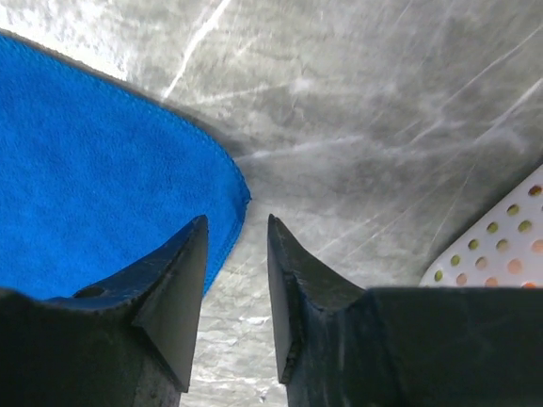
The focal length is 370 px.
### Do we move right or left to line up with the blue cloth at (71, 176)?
left

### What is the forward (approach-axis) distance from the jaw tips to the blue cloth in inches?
1 inch

